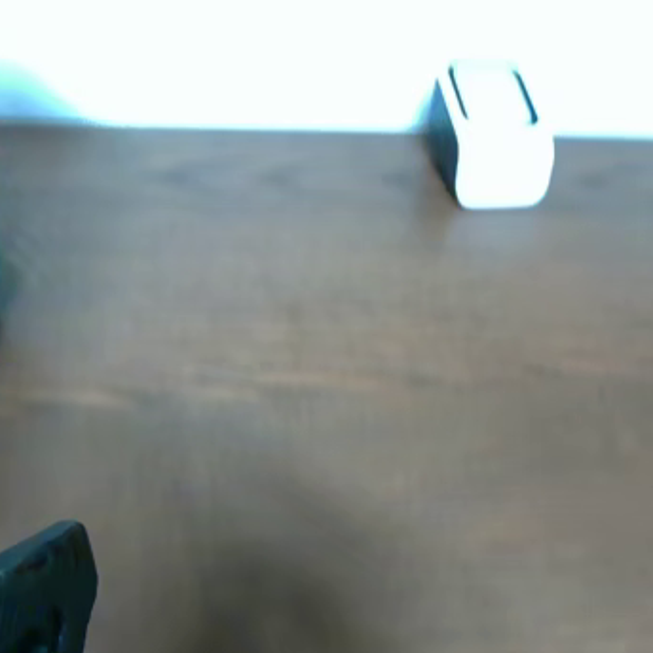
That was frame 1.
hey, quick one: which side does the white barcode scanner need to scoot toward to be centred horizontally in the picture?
left
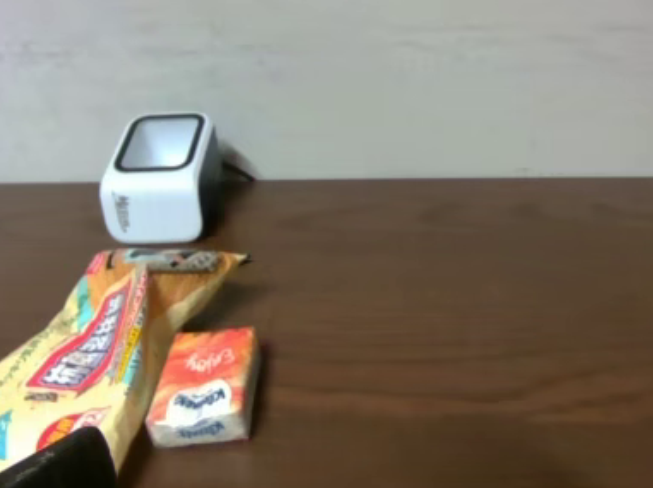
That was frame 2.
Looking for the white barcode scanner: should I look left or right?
left
